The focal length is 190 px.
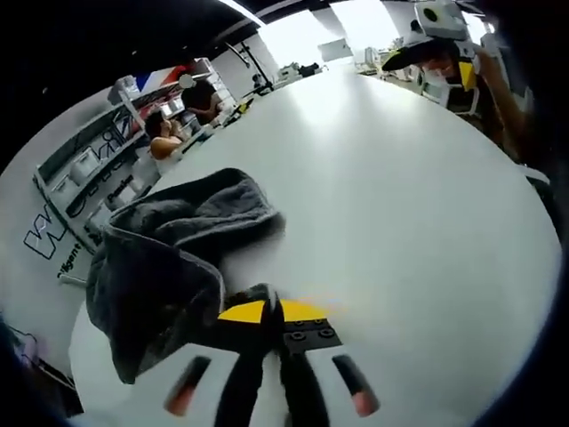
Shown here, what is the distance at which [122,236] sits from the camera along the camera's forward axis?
0.128m

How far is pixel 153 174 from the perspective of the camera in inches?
64.63

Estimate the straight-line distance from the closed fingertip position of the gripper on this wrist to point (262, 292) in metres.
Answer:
0.014

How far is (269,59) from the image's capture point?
4.170m

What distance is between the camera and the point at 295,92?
84.5cm

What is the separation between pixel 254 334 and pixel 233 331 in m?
0.010

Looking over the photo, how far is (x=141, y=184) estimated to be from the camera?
1.745 m

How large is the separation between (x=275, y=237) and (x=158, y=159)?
65.20 inches

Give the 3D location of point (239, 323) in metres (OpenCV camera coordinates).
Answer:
(-0.019, 0.053, 0.078)

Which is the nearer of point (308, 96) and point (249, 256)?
point (249, 256)

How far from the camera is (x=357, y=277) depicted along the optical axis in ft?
0.385

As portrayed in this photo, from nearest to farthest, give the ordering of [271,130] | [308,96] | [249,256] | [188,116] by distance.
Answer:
[249,256] → [271,130] → [308,96] → [188,116]

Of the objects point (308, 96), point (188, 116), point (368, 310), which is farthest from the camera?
point (188, 116)

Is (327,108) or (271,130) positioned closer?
(327,108)

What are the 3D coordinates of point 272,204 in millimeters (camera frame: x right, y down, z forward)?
(-9, -11, 221)

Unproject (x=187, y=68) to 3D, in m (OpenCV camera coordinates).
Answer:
(-2.446, -3.806, 3.379)

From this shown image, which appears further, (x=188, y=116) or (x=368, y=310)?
(x=188, y=116)

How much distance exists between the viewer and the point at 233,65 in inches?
158.69

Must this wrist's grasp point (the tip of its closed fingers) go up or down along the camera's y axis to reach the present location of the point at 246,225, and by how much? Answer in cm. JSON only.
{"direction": "up", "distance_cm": 4.0}

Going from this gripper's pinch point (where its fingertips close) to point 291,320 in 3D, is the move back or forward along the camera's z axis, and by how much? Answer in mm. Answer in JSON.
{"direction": "back", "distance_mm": 42}

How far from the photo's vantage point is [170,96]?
280.2 cm

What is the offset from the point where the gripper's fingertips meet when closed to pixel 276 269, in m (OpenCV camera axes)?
(0.000, -0.004, 0.030)

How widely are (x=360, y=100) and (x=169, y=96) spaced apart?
159.35 inches

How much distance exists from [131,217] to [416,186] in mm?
304

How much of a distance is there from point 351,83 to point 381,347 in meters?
0.760

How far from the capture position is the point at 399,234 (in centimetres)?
12.2

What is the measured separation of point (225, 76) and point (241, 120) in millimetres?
5097
